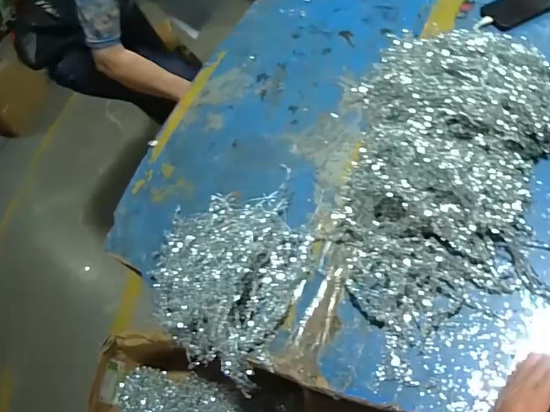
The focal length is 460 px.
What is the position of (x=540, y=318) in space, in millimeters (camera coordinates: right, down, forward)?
(263, 121, 400)

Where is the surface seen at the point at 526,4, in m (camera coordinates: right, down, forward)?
(0.409, -0.356, 0.646)

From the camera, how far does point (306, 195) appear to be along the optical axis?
623mm

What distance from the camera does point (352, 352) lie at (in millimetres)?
479

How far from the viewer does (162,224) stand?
2.368 ft

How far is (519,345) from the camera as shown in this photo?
398 mm

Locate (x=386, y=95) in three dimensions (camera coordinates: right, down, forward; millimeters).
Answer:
(131, -133, 527)

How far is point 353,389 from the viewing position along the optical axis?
45.8 cm

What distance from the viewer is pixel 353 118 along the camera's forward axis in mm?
661

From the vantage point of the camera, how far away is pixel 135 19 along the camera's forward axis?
123.3cm

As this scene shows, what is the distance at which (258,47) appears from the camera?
878 millimetres

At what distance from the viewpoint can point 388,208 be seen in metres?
0.49
